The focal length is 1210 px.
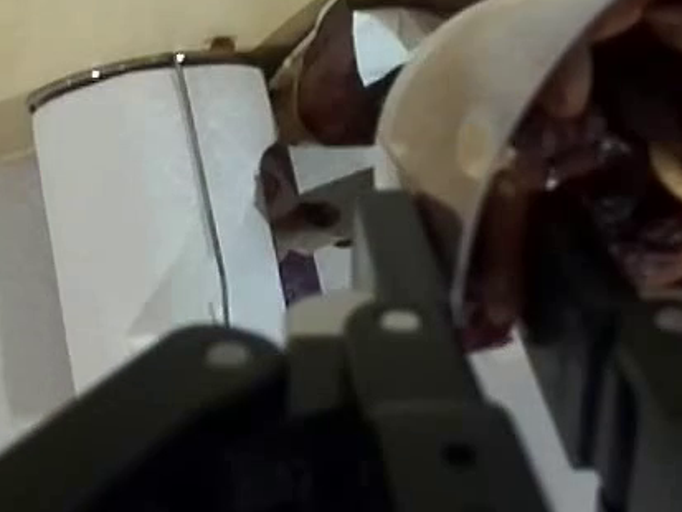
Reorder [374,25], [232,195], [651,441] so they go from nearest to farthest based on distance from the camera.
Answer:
[651,441]
[374,25]
[232,195]

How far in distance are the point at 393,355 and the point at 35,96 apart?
0.685m

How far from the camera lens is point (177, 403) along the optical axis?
0.112 meters

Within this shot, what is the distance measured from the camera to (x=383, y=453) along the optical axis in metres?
0.102

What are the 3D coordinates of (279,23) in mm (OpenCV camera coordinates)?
(-38, -142, 729)

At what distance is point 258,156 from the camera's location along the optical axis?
77.8 centimetres

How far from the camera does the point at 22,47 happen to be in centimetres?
64.8

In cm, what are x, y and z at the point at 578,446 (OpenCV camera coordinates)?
(2.7, 2.2, 14.4)

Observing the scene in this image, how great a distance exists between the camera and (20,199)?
3.284 ft

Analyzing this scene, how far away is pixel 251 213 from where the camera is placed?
0.765 metres

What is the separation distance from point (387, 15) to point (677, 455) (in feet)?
1.984

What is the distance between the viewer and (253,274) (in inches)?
29.77

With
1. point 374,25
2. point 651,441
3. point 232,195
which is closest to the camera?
point 651,441

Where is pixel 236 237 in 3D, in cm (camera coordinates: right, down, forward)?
(-6.6, -1.2, 75.4)

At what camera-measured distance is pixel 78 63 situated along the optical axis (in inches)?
28.05

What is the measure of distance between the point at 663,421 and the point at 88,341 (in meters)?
0.681

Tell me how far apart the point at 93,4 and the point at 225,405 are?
1.698ft

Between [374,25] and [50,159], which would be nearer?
[374,25]

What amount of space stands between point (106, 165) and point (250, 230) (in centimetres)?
9.9

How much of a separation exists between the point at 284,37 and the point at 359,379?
0.659m

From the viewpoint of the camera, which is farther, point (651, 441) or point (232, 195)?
point (232, 195)

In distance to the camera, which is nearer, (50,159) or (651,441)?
(651,441)

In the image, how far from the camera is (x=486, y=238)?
158 millimetres
